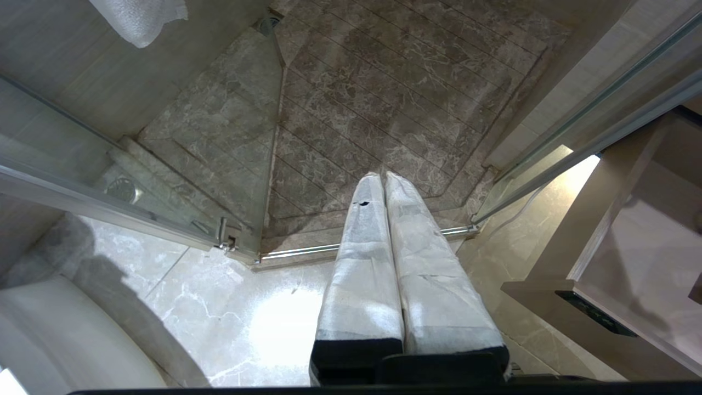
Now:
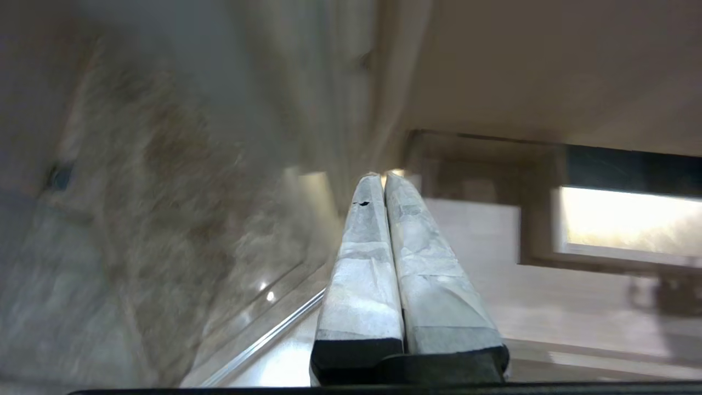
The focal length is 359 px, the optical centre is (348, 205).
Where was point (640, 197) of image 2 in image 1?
out of view
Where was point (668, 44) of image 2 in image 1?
out of view
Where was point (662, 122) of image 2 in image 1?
out of view
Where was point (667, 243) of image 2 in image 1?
out of view
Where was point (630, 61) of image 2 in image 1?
out of view
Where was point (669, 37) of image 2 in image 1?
out of view
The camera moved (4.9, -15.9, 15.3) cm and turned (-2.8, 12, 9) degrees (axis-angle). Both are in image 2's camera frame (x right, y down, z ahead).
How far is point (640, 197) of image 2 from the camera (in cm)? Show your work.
Match in image 1: out of view, so can't triangulate
Estimated depth ≈ 75.6 cm
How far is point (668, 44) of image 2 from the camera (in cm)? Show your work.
Match in image 1: out of view, so can't triangulate
Estimated depth ≈ 34.2 cm
